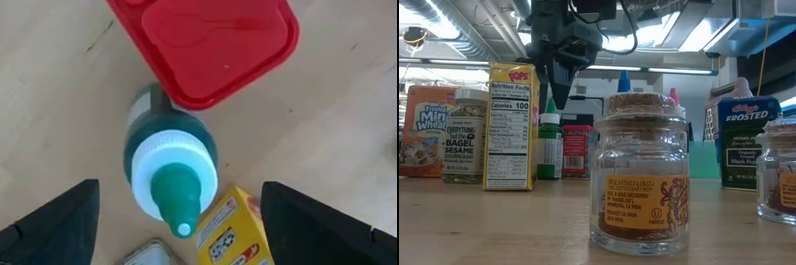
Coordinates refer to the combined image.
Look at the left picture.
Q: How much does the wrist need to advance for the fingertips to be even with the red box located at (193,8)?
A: 20 mm
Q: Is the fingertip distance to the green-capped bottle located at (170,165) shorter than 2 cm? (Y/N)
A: Y
